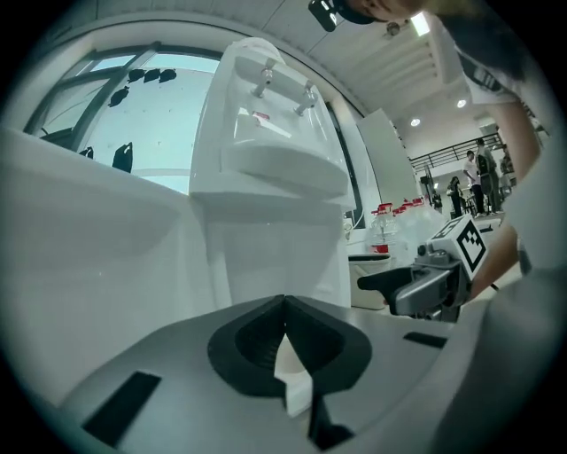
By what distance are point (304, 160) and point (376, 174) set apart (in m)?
1.76

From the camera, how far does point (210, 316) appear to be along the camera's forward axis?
7.3 cm

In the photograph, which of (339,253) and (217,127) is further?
(339,253)

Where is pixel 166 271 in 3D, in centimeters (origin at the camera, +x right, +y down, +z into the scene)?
(-9.5, 3.6, 8.6)

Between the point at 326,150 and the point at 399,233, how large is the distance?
85.7 centimetres

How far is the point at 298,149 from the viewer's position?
0.461ft

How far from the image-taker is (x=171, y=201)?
89mm

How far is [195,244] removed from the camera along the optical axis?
111 millimetres

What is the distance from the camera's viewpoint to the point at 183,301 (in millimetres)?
92

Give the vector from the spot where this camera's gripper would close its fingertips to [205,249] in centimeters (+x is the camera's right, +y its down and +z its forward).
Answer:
(-8.5, -3.2, 1.3)

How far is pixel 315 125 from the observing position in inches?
11.48

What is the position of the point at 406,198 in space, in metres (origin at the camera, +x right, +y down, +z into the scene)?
(1.333, -0.322, 1.128)

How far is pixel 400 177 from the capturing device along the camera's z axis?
1.15 metres

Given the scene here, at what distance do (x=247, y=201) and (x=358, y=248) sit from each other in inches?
37.02

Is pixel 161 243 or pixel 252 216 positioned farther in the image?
pixel 252 216

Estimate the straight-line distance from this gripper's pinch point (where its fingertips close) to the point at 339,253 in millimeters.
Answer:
222

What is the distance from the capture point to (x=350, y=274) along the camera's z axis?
54.6cm

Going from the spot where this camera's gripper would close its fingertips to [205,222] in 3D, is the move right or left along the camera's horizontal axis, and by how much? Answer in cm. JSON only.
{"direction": "left", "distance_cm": 9.0}

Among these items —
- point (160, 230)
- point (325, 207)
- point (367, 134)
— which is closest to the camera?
point (160, 230)

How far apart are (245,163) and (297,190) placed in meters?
0.07

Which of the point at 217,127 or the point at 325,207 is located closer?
the point at 217,127

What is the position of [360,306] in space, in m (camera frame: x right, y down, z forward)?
(0.359, 0.365, 0.520)

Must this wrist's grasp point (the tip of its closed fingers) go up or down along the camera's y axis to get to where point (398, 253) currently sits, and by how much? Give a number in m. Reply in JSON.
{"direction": "down", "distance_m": 0.116}

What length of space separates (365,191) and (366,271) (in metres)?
1.36

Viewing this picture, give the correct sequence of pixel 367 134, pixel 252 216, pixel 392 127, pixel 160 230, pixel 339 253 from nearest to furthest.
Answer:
pixel 160 230 < pixel 252 216 < pixel 339 253 < pixel 392 127 < pixel 367 134

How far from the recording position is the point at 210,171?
11.8 centimetres

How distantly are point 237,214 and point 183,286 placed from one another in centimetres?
10.6
